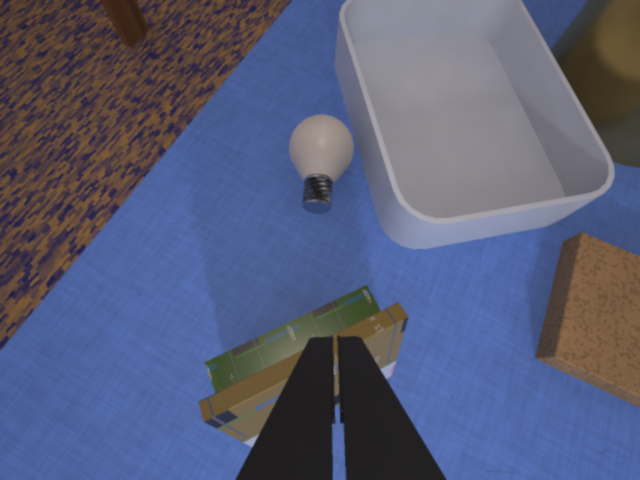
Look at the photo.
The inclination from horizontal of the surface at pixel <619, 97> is 90 deg.
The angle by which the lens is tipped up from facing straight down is 21 deg.
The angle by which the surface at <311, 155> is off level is 39 deg.
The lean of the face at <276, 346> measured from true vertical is 90 deg.
